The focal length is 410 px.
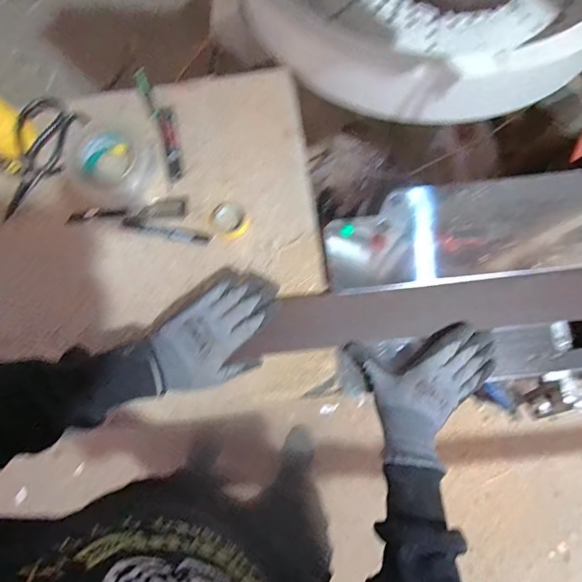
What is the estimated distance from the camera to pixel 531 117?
2.650 ft

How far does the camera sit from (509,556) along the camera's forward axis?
54.90 inches

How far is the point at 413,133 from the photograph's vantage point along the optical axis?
160.4cm

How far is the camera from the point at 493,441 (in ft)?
4.608

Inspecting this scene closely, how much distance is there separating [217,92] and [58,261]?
35.1cm

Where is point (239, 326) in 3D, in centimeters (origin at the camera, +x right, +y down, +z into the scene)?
(-6.4, 4.3, 52.4)

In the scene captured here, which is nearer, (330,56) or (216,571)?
(216,571)

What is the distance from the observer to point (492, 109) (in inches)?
24.08

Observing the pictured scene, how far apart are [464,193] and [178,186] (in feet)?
1.364

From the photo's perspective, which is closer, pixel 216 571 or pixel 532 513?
pixel 216 571

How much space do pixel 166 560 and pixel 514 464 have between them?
1399mm

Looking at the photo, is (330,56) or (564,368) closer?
(564,368)

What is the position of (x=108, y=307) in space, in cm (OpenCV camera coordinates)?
(-25.4, 2.2, 58.3)

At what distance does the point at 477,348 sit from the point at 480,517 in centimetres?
116.4

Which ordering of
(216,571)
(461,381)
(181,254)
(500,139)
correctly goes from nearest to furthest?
(216,571) → (461,381) → (181,254) → (500,139)

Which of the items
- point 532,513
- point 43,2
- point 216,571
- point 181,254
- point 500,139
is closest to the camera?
point 216,571

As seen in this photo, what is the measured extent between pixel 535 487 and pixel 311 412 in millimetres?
780

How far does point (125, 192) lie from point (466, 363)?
51.4 centimetres

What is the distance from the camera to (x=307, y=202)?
0.593 m

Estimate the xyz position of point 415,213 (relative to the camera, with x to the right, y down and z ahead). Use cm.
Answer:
(17.3, -10.9, 56.1)

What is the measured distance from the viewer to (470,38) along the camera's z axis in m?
0.625

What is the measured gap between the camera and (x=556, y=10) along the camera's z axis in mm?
625

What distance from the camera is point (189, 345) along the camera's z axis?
504mm
